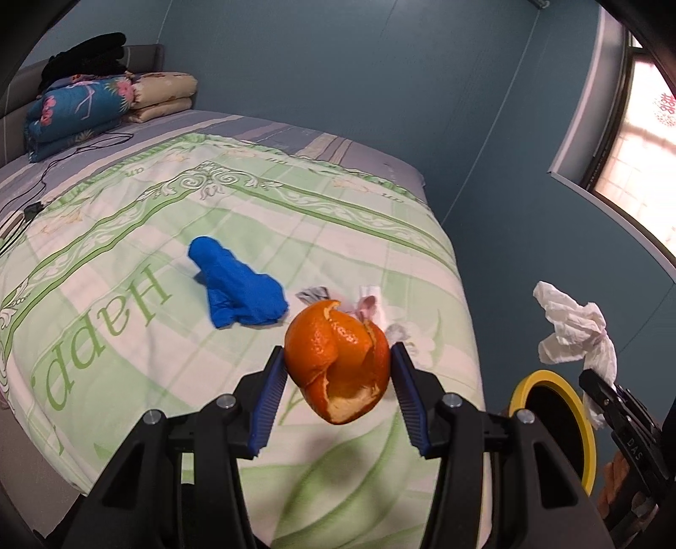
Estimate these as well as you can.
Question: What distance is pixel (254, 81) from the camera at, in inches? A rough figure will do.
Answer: Its depth is about 51 in.

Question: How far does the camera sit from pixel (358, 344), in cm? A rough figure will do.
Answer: Approximately 11 cm.

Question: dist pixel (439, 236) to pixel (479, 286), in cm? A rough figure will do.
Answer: approx 57 cm

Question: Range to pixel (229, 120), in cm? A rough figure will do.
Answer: Depth: 123 cm.

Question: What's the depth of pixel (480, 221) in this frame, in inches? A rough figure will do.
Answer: Maybe 46 in.

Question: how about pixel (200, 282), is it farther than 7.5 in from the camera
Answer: yep

